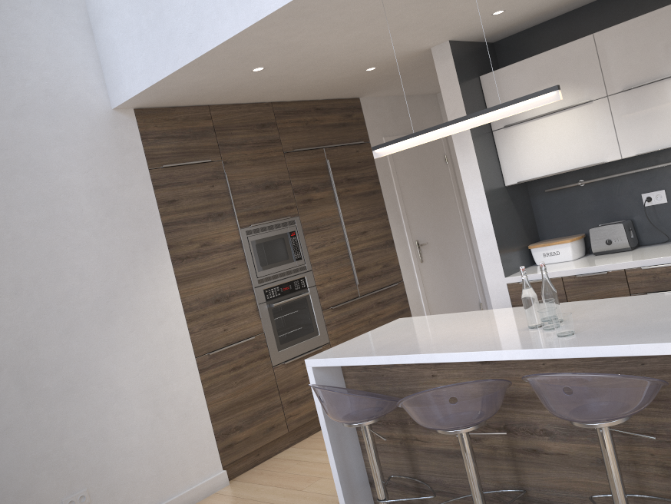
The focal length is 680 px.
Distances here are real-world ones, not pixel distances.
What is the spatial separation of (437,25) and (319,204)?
5.87 ft

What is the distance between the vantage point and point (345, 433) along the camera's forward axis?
352 cm

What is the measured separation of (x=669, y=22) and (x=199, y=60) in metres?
2.68

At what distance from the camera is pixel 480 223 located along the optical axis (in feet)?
15.4

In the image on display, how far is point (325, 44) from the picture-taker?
3929 millimetres

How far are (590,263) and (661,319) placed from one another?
73.8 inches

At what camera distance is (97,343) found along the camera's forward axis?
394cm

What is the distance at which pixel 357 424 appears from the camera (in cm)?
310

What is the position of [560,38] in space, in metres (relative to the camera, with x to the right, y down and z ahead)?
(1.54, -1.47, 4.67)

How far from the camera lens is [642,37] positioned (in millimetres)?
4023

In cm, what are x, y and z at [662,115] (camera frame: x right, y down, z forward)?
(193, -81, 404)

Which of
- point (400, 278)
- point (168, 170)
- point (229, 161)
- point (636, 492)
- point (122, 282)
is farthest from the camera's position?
point (400, 278)

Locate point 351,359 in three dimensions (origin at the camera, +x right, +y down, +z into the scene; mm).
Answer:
(74, 505, 3226)

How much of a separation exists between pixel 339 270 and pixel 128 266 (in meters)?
1.84

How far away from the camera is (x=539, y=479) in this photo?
289cm

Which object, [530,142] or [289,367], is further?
[289,367]

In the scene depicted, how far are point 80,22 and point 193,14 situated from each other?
1.05m

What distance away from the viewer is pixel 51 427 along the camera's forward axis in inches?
145

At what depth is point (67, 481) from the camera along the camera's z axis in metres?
3.72

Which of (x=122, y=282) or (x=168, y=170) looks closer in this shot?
(x=122, y=282)

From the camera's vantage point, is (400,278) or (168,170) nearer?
(168,170)

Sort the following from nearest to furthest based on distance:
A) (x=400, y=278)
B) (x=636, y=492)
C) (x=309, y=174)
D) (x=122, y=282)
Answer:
(x=636, y=492) → (x=122, y=282) → (x=309, y=174) → (x=400, y=278)

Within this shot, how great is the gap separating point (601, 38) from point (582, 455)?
2653 millimetres
